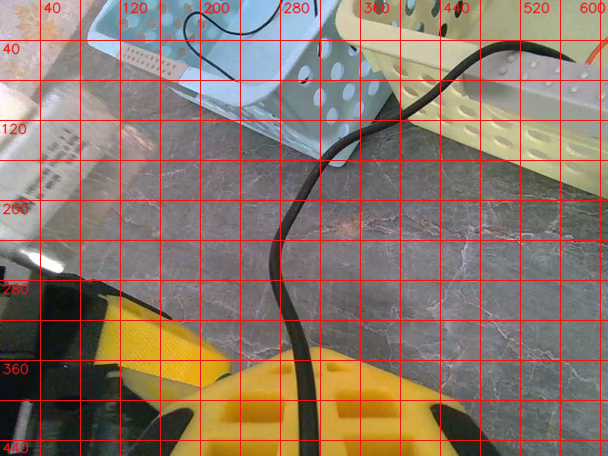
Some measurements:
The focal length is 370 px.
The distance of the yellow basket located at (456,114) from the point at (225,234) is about 15.9 cm.
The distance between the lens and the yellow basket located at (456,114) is 16.1 cm.
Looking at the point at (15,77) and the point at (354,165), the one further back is the point at (15,77).
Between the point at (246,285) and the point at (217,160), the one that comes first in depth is the point at (246,285).
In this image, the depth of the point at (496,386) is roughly 15.0 cm.
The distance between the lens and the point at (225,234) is 25.0 cm.
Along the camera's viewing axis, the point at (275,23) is 29.7 cm out.
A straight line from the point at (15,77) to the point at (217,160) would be 44.8 cm long.
